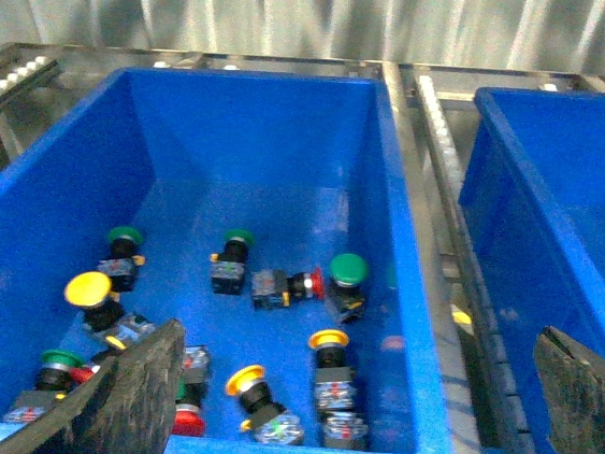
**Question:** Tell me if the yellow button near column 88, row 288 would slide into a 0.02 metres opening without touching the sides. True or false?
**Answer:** false

